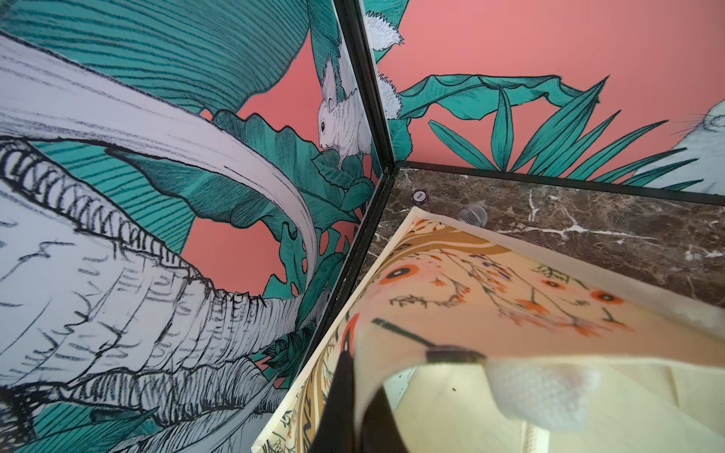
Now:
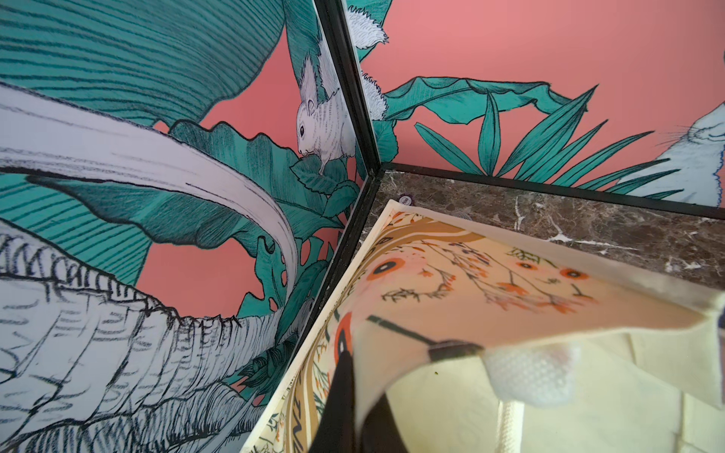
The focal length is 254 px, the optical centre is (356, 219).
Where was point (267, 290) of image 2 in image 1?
[289, 275]
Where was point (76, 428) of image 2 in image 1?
[129, 377]
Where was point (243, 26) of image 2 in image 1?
[275, 29]
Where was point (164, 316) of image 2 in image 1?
[202, 286]
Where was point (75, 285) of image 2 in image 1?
[135, 247]
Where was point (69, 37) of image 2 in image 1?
[141, 35]
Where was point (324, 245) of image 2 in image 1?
[341, 238]
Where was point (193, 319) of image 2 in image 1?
[225, 293]
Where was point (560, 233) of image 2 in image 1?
[575, 224]
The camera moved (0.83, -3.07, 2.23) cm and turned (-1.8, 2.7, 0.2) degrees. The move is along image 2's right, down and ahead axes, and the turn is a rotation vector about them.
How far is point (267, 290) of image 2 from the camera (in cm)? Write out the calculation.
Same point in image 1: (289, 275)
Lens distortion: small
Corrected for the turn = (289, 275) rotated by (1.8, -2.7, -0.2) degrees = (277, 268)
Parallax in y = 268 − 290 = -22 px
Pixels from centre = 268 − 219 = 49 px
Depth = (focal length × move down − pixels from centre × move ahead) ÷ parallax = (254 × (-3.07) − 49 × 2.23) ÷ (-22) = (-779.78 − 109.27) ÷ (-22) = -889.05 ÷ (-22) = 40.4 cm
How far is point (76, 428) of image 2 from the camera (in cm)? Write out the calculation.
Same point in image 1: (129, 377)
Lens distortion: small, but non-square pixels can throw off triangulation
Depth by eye ≈ 21.2 cm
